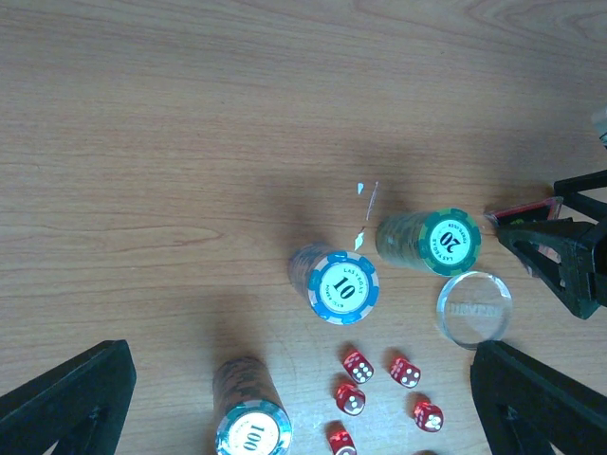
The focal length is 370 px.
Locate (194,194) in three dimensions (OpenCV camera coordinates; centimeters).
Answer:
(-7.0, -2.3, 24.8)

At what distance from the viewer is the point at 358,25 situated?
0.269 meters

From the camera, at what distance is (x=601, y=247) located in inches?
8.18

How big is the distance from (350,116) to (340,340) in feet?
0.537

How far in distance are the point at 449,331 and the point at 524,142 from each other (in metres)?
0.165

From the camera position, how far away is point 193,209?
0.814ft

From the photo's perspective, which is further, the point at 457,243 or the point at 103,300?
the point at 103,300

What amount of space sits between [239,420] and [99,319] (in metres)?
0.117

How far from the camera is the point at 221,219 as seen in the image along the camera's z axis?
25.2cm

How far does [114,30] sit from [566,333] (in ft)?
1.358

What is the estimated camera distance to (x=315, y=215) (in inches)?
10.44

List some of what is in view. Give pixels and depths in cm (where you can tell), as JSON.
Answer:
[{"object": "chip stacks", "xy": [343, 285], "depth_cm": 19.9}, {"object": "clear disc", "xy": [474, 307]}]

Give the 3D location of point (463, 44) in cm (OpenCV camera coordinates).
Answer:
(12.7, -14.4, 28.6)

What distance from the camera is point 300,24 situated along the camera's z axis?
260 millimetres

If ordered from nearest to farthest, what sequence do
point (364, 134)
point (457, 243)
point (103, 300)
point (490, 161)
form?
point (457, 243) < point (103, 300) < point (364, 134) < point (490, 161)

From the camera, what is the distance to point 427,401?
11.23 inches

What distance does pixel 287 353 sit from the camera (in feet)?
0.862

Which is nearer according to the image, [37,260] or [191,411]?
[37,260]
